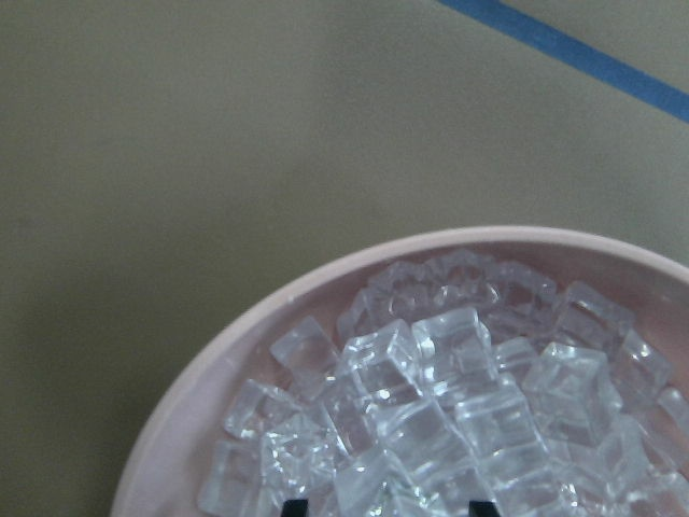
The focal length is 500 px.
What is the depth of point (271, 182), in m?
0.209
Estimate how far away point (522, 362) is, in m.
0.169
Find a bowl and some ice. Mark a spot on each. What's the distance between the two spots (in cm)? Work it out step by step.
Bowl: pixel (168, 463), depth: about 14.8 cm
Ice: pixel (262, 406), depth: about 17.7 cm
Difference in the image plane: about 2.4 cm
Depth difference = 17.7 - 14.8 = 2.9 cm
Total distance = sqrt(difference in the image plane^2 + depth difference^2) = sqrt(2.4^2 + 2.9^2) = 3.8 cm
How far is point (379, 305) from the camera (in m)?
0.176
